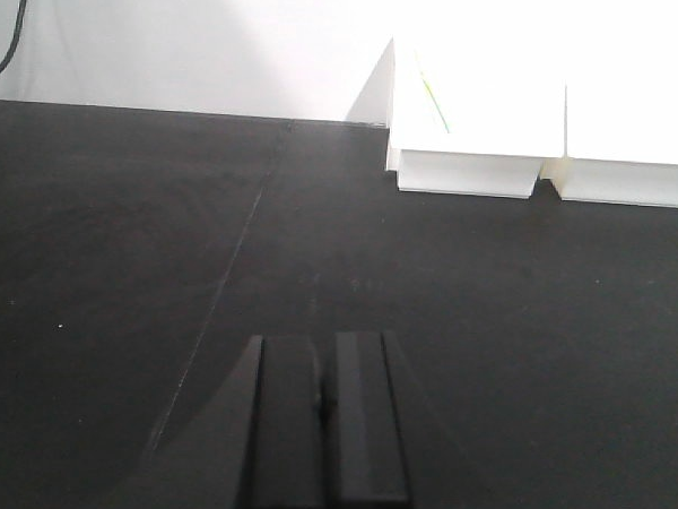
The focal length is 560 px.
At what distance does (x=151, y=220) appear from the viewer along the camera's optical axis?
49.2 centimetres

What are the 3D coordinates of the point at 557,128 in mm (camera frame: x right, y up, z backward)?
(199, 115, -515)

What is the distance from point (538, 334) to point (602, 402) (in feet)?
0.200

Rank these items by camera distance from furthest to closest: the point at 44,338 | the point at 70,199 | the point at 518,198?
the point at 518,198
the point at 70,199
the point at 44,338

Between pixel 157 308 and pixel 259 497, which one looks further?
pixel 157 308

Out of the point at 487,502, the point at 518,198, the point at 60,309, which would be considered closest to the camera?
the point at 487,502

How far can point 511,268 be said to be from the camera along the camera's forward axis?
45.0cm

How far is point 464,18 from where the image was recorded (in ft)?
2.186

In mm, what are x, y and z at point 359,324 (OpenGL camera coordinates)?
(14, -48, -385)

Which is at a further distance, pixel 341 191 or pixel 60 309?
pixel 341 191

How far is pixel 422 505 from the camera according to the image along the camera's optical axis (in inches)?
2.71

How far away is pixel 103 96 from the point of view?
0.740 metres

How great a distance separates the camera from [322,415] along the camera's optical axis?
0.091 metres

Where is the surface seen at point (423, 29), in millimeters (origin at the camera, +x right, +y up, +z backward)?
(102, 272, -676)

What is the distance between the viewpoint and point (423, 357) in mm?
359

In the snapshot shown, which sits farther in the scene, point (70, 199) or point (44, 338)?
point (70, 199)

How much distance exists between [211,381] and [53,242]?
216 millimetres

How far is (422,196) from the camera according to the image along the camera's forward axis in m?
0.552

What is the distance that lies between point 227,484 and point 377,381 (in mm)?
34

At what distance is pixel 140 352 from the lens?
1.152ft

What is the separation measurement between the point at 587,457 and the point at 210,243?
0.308 metres

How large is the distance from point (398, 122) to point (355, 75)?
0.212m
